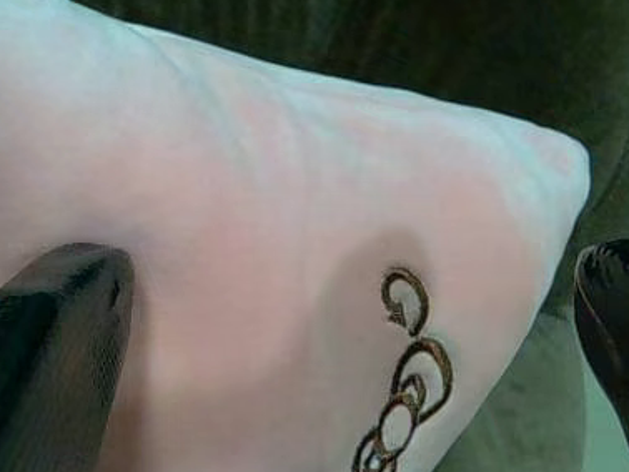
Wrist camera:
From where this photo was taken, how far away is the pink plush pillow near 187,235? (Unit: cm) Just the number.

11.5

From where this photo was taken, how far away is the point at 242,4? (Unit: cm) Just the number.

58.9

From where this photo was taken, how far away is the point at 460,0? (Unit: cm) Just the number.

53.7

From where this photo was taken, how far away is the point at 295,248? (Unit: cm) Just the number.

12.8

